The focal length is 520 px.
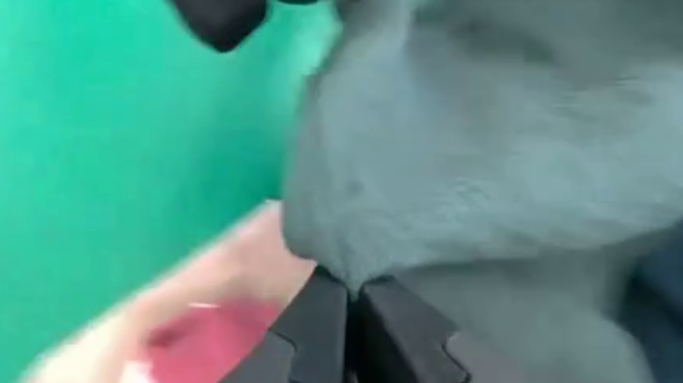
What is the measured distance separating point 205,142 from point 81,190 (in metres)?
0.12

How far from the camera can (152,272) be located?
425 millimetres

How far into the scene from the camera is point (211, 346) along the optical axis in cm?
35.6

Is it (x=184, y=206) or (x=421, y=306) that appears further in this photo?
(x=184, y=206)

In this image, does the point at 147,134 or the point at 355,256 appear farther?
the point at 147,134

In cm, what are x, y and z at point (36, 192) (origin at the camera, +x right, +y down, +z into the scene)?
(-26.3, 0.0, 42.6)

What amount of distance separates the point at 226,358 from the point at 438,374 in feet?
1.04

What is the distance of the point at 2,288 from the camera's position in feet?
1.29

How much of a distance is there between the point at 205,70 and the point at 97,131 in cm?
11.9

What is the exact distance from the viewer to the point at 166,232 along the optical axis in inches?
17.33

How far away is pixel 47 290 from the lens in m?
0.40

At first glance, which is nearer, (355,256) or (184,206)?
(355,256)

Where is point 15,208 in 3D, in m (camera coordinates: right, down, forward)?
(-0.278, 0.014, 0.418)

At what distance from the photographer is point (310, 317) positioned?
77mm

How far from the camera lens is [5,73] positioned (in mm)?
456

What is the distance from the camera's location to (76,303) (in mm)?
403

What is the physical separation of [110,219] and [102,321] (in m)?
0.09

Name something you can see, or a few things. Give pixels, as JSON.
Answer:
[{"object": "shirt", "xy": [397, 248]}]
